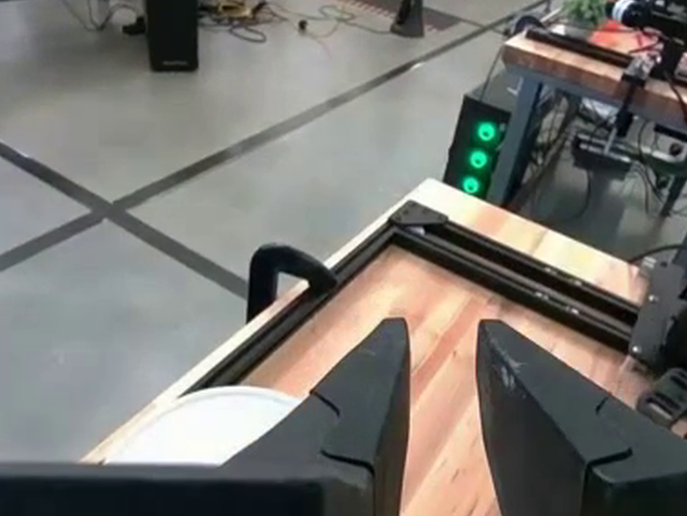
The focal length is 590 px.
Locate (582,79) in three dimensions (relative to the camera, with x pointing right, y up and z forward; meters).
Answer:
(0.634, 0.474, 1.504)

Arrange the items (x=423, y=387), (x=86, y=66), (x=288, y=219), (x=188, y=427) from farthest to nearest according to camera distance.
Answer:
(x=86, y=66)
(x=288, y=219)
(x=423, y=387)
(x=188, y=427)

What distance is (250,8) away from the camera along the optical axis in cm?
418.2

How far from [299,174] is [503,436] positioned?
2.567 m

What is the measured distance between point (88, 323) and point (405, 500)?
1521 millimetres

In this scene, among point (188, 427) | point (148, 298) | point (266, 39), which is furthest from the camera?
point (266, 39)

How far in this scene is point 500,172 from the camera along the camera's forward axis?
1.797m

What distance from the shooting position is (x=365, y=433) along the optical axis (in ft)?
0.214

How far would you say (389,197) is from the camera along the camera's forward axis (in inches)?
100.25

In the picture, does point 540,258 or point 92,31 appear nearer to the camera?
point 540,258

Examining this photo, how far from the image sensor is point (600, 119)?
265.2cm

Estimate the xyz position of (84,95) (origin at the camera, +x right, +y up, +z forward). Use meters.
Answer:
(-1.258, 0.795, 2.975)

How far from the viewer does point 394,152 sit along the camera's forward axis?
288.4 centimetres

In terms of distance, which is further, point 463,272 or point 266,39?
point 266,39

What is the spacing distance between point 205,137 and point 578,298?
7.713 feet

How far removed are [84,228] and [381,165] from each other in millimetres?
1297

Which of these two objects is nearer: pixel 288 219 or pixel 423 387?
pixel 423 387

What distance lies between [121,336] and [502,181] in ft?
4.014

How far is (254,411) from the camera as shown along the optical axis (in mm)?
403

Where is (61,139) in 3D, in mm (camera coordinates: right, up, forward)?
(-1201, 508, 2612)

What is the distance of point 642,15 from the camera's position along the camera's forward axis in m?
1.340

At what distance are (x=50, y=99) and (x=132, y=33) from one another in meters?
0.991

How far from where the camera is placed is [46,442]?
1463mm
